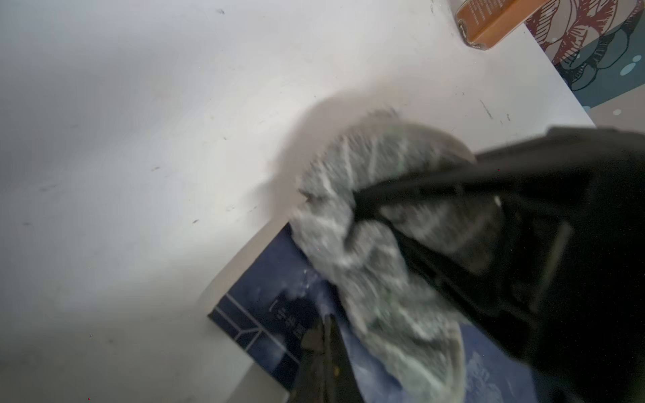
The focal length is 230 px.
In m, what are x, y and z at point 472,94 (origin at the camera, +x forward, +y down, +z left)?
(0.219, -0.094, -0.147)

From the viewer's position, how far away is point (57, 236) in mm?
79

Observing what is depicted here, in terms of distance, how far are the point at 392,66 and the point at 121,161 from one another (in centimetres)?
18.0

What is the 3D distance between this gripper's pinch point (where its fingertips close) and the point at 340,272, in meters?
0.023

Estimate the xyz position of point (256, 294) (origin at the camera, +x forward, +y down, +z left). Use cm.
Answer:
(9.3, 3.7, 2.7)

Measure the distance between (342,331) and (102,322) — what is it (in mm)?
91

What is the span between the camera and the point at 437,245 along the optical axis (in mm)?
82

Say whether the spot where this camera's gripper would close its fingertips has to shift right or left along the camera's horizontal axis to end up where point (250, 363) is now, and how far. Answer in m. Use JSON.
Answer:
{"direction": "left", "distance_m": 0.029}

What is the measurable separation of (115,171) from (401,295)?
12.3 cm

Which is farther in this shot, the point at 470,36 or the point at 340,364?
the point at 470,36

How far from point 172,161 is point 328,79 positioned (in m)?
0.099

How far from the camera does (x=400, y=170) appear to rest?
8.6 centimetres

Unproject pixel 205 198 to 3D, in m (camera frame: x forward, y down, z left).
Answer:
(0.099, 0.000, 0.051)

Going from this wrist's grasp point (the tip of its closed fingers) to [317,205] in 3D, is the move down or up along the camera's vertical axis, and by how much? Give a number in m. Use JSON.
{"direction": "up", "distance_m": 0.048}

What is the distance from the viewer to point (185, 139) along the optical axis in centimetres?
10.1

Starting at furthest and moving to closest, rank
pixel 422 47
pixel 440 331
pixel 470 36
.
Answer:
pixel 470 36 > pixel 422 47 > pixel 440 331

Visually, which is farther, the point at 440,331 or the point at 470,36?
the point at 470,36

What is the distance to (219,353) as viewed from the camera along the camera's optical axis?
9.0 centimetres

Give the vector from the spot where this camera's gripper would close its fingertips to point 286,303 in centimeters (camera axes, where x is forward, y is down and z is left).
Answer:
(0.1, -0.8, 1.5)

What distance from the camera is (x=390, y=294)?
0.092m

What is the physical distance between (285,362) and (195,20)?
0.525 ft

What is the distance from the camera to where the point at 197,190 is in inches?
3.88

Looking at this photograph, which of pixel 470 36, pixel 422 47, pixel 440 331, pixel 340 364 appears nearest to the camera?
pixel 340 364

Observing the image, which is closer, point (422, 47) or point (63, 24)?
point (63, 24)

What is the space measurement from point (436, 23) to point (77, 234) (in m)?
0.308

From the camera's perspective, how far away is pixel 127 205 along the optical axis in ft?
0.289

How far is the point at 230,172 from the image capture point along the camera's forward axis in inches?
4.15
